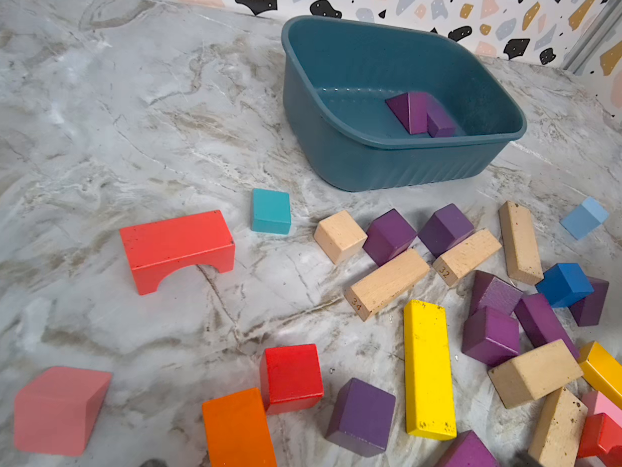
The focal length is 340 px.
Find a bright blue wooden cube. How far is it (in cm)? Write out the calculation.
Pixel: (271, 202)
Opposite edges: (271, 233), (272, 190)
Size in the image = √((272 − 271)² + (233 − 190)²) = 43 px
Actual size ≈ 3.1 cm
Distance = focal length × actual size / size in the image = 340 × 3.1 / 43 = 24.5 cm
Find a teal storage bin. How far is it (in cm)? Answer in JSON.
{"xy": [354, 64], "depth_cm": 36.7}
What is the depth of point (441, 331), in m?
0.246
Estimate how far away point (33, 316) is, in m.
0.183
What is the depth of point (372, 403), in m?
0.197
